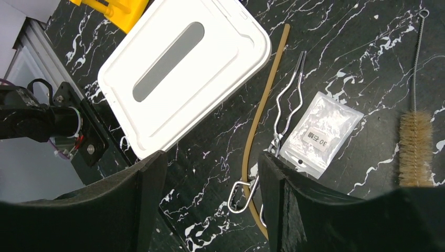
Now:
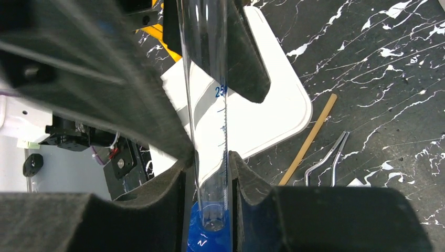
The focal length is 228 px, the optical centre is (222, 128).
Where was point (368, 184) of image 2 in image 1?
[329, 93]
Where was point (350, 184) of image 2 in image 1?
[314, 98]
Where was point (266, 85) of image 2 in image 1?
moved
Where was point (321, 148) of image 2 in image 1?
[285, 74]
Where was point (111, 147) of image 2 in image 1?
[76, 136]
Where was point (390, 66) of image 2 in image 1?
out of view
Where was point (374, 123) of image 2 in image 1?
[324, 41]
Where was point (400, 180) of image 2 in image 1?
[353, 82]
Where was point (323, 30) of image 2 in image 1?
out of view
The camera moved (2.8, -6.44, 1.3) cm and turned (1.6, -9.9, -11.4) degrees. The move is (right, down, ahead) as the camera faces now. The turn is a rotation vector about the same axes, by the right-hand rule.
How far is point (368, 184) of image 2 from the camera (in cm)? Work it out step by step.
Same point in image 1: (329, 93)
Lens distortion: small
Without the rotation = (329, 93) rotated by (-1.6, 9.9, 11.4) degrees = (386, 124)
Parallax in y = 124 - 184 = -60 px
Pixels from centre = 124 - 128 = -4 px
Depth = (focal length × move down - pixels from centre × move ahead) / parallax = (228 × (-6.44) - (-4) × 1.3) / (-60) = (-1468.32 - (-5.2)) / (-60) = -1463.12 / (-60) = 24.4 cm
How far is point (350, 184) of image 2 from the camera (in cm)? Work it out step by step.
Same point in image 1: (314, 98)
Lens distortion: small
Without the rotation = (314, 98) rotated by (-1.6, 9.9, 11.4) degrees = (367, 127)
Parallax in y = 127 - 184 = -57 px
Pixels from centre = 127 - 128 = -1 px
Depth = (focal length × move down - pixels from centre × move ahead) / parallax = (228 × (-6.44) - (-1) × 1.3) / (-57) = (-1468.32 - (-1.3)) / (-57) = -1467.02 / (-57) = 25.7 cm
